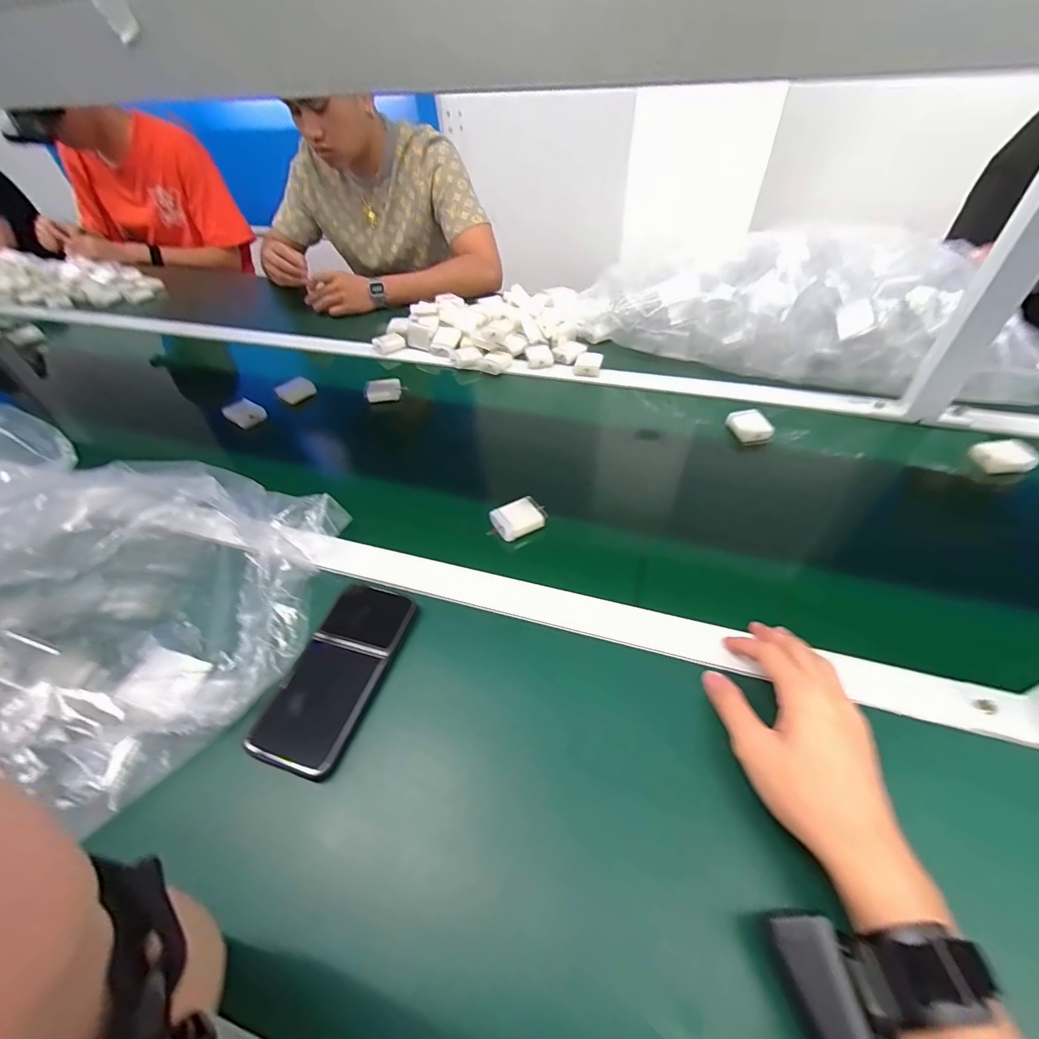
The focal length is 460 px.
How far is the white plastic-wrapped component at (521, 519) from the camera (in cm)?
52.1
